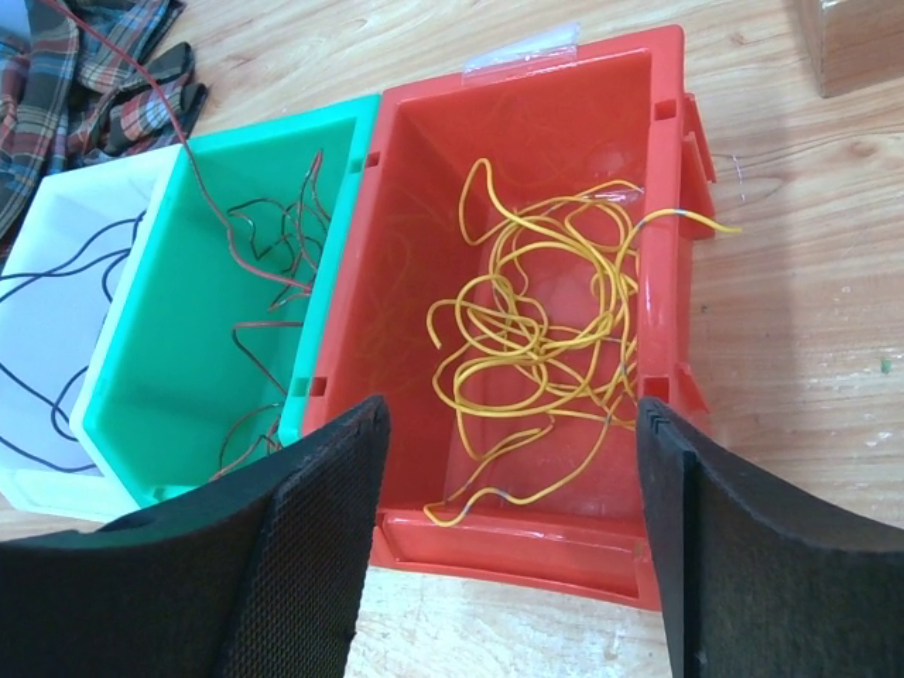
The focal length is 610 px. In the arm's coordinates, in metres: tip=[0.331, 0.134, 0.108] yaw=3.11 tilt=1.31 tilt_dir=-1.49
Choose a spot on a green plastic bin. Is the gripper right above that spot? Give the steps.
Green plastic bin: at (180, 384)
Spot straight below the gripper: (624, 481)
Offset right in the image ≈ -0.196 m
Offset up in the image ≈ 0.051 m
Image right, in the arm's axes = (cos(yaw), sin(yaw)) = (cos(3.11), sin(3.11)) = (-1.000, 0.032)
Image up, in the arm's axes = (-sin(yaw), cos(yaw)) = (-0.032, -1.000)
Move = offset right × image right + offset up × image up = -0.196 × (-1.000, 0.032) + 0.051 × (-0.032, -1.000) = (0.194, -0.057) m
Target = tip + move = (0.331, 0.134) + (0.194, -0.057) = (0.525, 0.077) m
Distance to move = √(0.194² + (-0.057)²) = 0.202 m
Lined up (within 0.02 m)? 0.202 ≥ 0.02, so no
